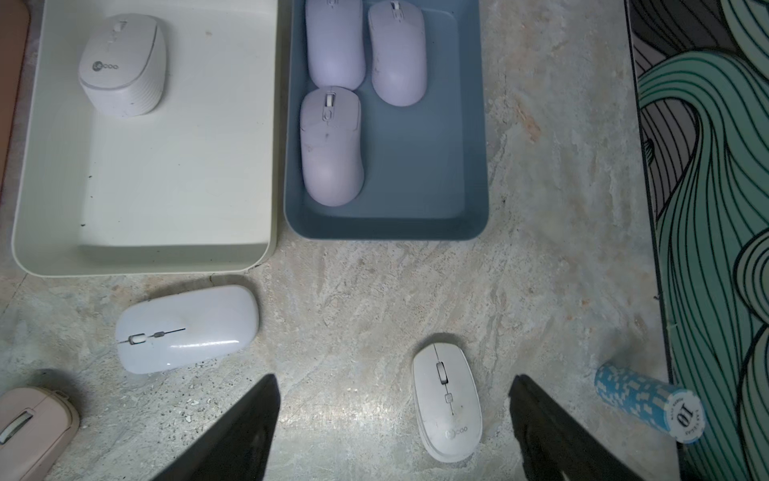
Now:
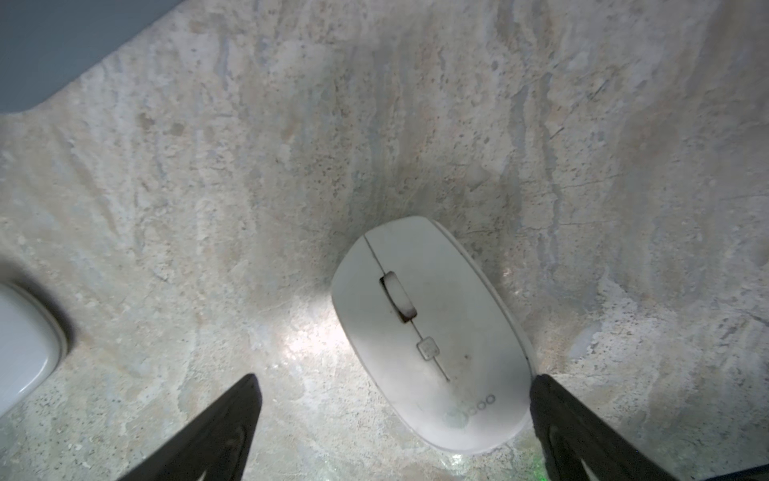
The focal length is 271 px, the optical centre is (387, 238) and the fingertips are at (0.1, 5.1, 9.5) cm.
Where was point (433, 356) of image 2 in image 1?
[450, 402]
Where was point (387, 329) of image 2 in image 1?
[434, 384]
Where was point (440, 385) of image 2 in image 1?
[449, 415]
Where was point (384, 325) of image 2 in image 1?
[433, 382]
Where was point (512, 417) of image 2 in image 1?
[472, 440]
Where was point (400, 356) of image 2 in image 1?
[436, 397]
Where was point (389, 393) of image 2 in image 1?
[424, 413]
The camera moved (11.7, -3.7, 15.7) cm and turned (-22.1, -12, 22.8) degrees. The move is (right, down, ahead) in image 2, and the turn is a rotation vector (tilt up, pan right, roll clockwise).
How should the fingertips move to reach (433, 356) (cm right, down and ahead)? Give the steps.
Match in image 1: (450, 402)
Lens distortion: small, but non-square pixels can throw off triangulation
Estimated depth ~ 9.2 cm
Right of the camera ~ 1.6 cm
Down from the camera ~ 3.7 cm
Offset = (right, down, depth) - fingertips = (1.6, 3.7, 9.2) - (0.1, 5.1, 9.5) = (1.5, -1.4, -0.3) cm
Between the fingers? maybe
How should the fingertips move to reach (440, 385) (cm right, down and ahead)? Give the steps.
Match in image 1: (449, 415)
Lens distortion: small, but non-square pixels can throw off triangulation
Estimated depth ~ 9.1 cm
Right of the camera ~ 1.8 cm
Down from the camera ~ 4.6 cm
Offset = (right, down, depth) - fingertips = (1.8, 4.6, 9.1) - (0.1, 5.1, 9.5) = (1.7, -0.5, -0.4) cm
Between the fingers? yes
